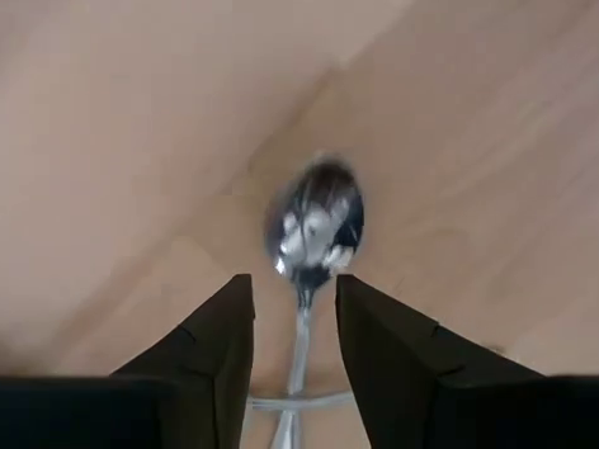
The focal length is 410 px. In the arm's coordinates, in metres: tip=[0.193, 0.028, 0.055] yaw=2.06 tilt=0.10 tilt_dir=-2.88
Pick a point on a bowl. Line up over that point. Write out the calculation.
Bowl: at (319, 230)
Where the gripper would land: (281, 249)
Gap right in the picture ≈ 0.012 m
Gap up in the picture ≈ 0.008 m
Picture right, in the arm's axes = (cos(yaw), sin(yaw)) = (cos(2.06), sin(2.06)) = (-0.470, 0.883)
Picture up, in the arm's axes = (-sin(yaw), cos(yaw)) = (-0.883, -0.470)
Move = gap right × picture right + gap up × picture up = 0.012 × (-0.470, 0.883) + 0.008 × (-0.883, -0.470) = (-0.013, 0.007) m
New position = tip + move = (0.193, 0.028) + (-0.013, 0.007) = (0.180, 0.035) m
Distance to move = √((-0.013)² + 0.007²) = 0.015 m
Lined up already (within 0.02 m)? 0.015 < 0.02, so yes
